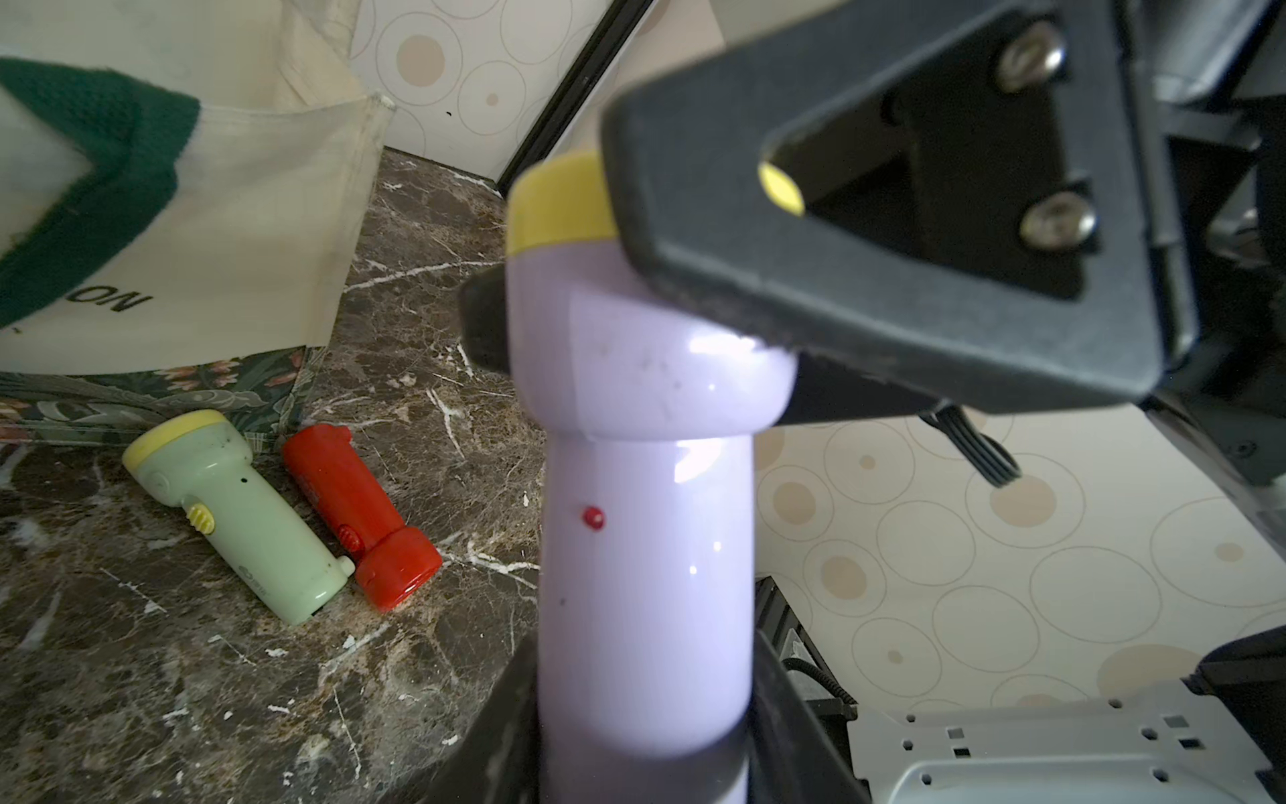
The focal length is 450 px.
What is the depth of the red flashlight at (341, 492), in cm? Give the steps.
Actual size ≈ 12.1 cm
Endpoints: (298, 433), (413, 589)
Apparent size = √((413 − 298)² + (589 − 433)²) = 194 px
Distance = focal length × actual size / apparent size = 450 × 12.1 / 194 = 28.1 cm
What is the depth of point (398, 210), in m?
0.519
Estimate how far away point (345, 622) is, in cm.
28.1
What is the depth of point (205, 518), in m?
0.238
